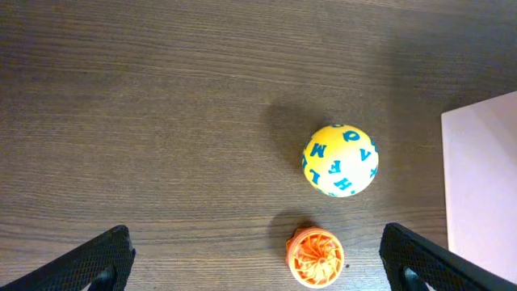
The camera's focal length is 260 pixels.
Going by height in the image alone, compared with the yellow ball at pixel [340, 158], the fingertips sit lower.
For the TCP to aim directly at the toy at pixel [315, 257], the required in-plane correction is 51 millimeters to the right and 122 millimeters down.
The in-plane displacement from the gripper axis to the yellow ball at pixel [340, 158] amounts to 66 millimeters to the right and 29 millimeters down.
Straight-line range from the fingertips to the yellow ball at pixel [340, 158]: 136 millimeters.
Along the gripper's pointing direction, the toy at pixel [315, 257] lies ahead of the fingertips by 97 millimeters.
